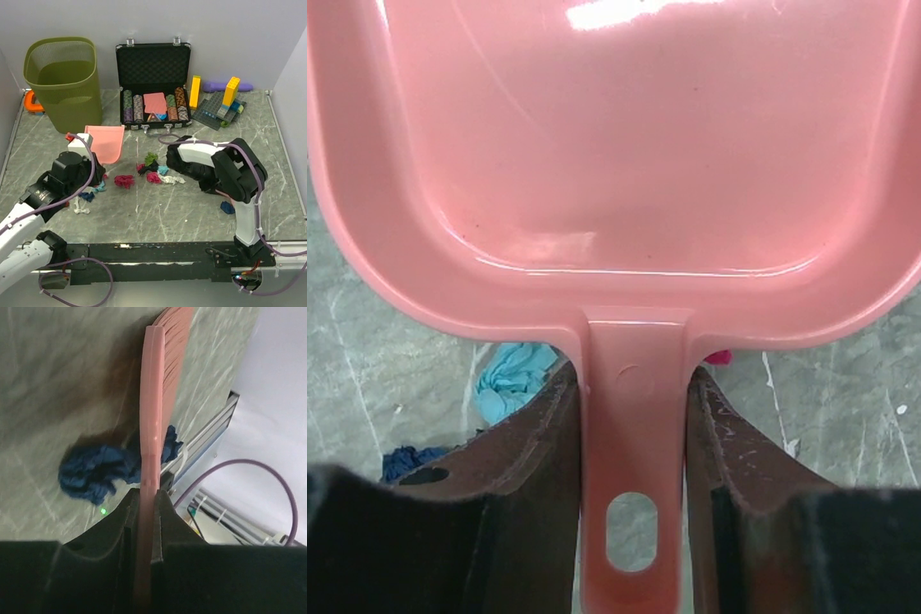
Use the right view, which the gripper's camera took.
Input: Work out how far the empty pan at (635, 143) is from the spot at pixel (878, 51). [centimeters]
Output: about 6.2 centimeters
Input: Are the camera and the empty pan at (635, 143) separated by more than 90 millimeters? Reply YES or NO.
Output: YES
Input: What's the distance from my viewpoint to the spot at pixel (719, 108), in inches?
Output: about 5.3 inches
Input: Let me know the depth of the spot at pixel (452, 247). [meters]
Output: about 0.146 meters
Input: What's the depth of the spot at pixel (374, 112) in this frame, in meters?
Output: about 0.135 meters
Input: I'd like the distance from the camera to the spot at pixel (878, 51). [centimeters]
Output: about 12.6 centimeters
